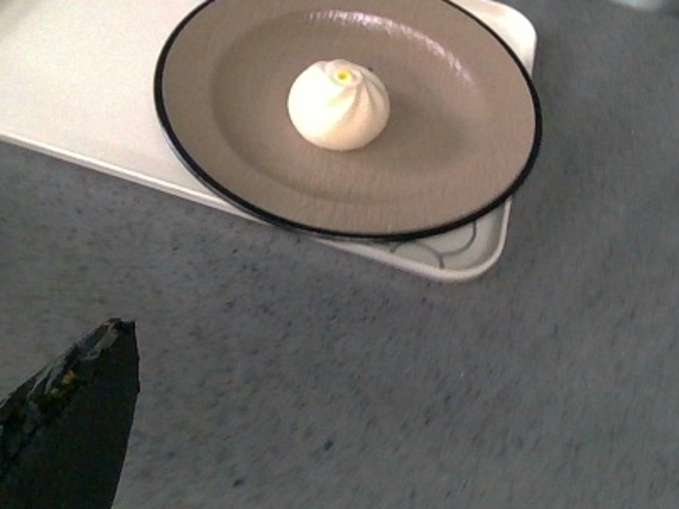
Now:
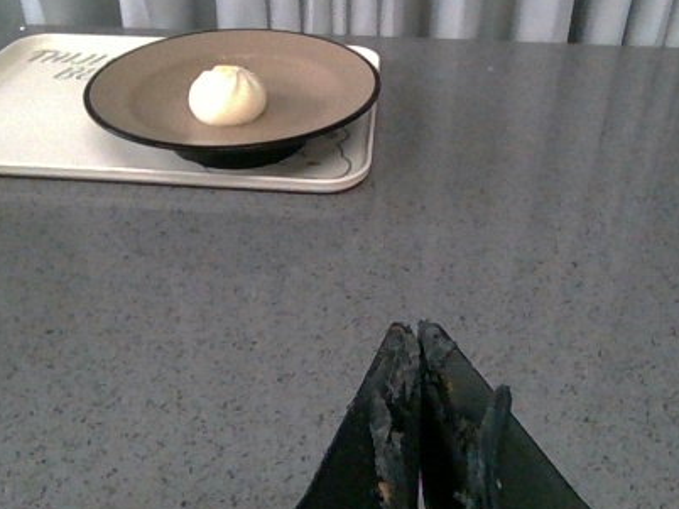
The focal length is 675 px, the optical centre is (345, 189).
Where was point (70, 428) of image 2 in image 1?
out of view
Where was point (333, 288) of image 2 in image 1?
[426, 460]
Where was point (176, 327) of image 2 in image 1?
[227, 488]
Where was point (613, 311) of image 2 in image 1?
out of view
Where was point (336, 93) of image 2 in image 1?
[480, 123]
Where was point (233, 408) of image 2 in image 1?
out of view
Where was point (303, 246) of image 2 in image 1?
[398, 370]
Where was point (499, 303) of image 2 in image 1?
out of view
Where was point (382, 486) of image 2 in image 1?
on the gripper
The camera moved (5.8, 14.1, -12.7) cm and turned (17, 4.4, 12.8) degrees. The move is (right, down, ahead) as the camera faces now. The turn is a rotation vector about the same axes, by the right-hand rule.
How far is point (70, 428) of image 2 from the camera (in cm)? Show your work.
In image 1: out of view, so can't triangulate
Depth by eye ~ 30.2 cm
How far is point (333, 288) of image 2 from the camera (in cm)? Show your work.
In image 1: (426, 460)
Lens distortion: small
Without the rotation = (426, 460) rotated by (-17, -4.4, -12.8) degrees = (477, 701)
Parallax in y = 701 - 288 = 413 px
Pixels from centre = 701 - 189 = 512 px
Depth = (focal length * move down - pixels from centre * move ahead) / parallax = (675 * 14.1 - 512 * (-12.7)) / 413 = (9517.5 - (-6502.4)) / 413 = 16019.9 / 413 = 38.8 cm
